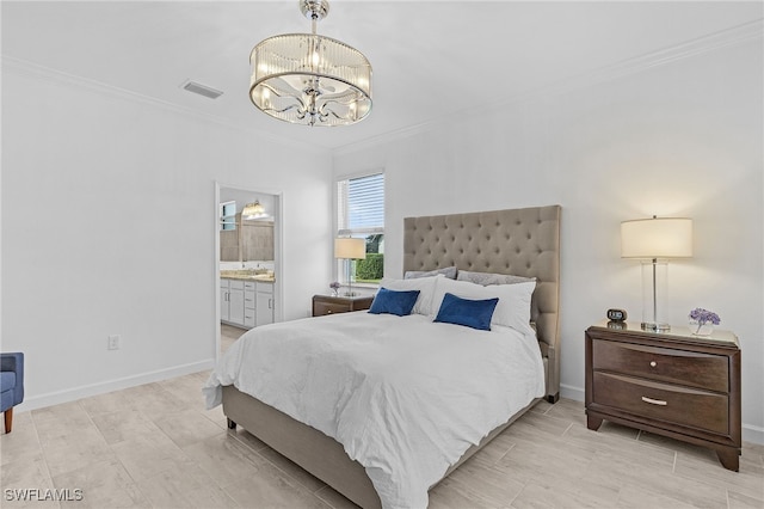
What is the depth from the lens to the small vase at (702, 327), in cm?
253.3
